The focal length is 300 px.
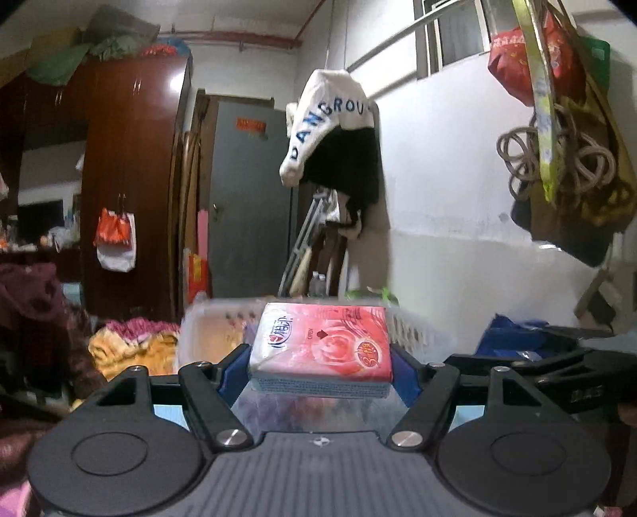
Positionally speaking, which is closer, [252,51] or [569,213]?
[569,213]

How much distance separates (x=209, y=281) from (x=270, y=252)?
0.623m

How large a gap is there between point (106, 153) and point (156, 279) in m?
1.100

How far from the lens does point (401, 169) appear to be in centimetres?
118.8

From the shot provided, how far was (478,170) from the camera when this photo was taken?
0.810 metres

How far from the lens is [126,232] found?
1838 millimetres

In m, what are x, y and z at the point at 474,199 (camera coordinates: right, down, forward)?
(0.504, -0.272, 0.841)

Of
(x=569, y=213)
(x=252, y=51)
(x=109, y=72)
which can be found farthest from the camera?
(x=252, y=51)

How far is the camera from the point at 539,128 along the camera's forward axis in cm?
36.9

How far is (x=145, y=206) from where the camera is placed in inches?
75.63

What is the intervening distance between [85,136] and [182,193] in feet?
3.774

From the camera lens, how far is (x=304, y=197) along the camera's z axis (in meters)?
2.582

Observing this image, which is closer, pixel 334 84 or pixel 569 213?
pixel 569 213

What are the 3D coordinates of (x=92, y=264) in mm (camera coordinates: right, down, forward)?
(-1773, -147, 1824)

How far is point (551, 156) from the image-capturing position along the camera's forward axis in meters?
0.358

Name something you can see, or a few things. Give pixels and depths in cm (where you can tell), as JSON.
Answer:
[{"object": "grey door", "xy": [247, 199], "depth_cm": 251.6}, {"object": "clear plastic basket", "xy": [418, 332]}, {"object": "pink tissue pack", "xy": [321, 346], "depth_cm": 14.0}]

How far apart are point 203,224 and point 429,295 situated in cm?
207.6

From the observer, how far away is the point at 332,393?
0.133 metres
